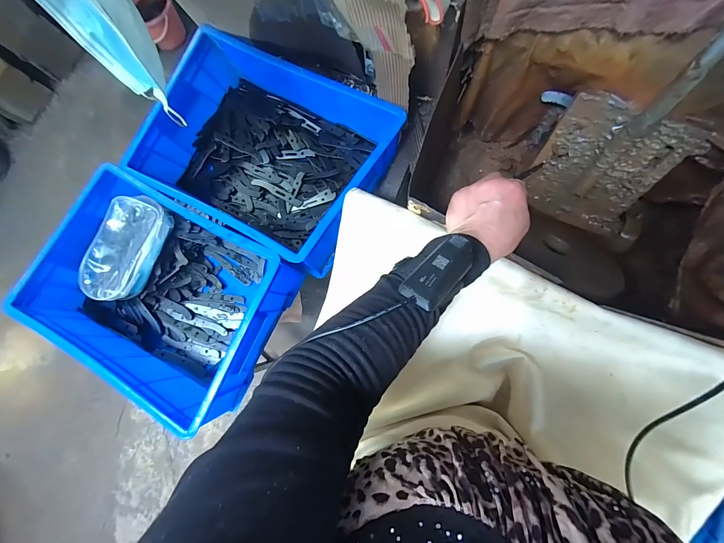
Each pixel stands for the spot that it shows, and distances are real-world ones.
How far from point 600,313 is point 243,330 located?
1.511 feet

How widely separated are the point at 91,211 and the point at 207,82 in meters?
0.327

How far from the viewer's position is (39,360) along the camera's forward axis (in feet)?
4.279

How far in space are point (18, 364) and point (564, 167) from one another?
2.193 meters

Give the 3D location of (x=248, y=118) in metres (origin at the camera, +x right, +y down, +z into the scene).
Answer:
(-0.233, -0.315, 0.645)

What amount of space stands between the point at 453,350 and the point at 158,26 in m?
1.822

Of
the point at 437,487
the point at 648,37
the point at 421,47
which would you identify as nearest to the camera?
the point at 437,487

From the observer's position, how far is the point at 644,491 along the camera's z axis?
1.064 ft

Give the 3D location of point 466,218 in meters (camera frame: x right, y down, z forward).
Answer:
(0.116, -0.059, 0.349)

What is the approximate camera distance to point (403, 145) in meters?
0.564

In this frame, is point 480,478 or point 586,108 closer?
point 480,478

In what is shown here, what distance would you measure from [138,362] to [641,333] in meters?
0.749

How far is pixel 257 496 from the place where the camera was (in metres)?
0.145

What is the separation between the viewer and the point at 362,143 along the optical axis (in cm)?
61.9

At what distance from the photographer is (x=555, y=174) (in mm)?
470

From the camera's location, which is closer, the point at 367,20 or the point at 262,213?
the point at 367,20

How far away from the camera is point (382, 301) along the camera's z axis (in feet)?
0.893

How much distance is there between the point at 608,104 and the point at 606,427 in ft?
1.262

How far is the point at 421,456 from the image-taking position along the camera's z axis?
198mm

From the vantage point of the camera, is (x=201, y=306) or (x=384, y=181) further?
(x=201, y=306)

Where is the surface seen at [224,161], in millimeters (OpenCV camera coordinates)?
(-285, -229, 654)

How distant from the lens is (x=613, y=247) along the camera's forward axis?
490 mm

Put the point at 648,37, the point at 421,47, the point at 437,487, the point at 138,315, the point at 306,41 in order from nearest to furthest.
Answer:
1. the point at 437,487
2. the point at 648,37
3. the point at 421,47
4. the point at 306,41
5. the point at 138,315
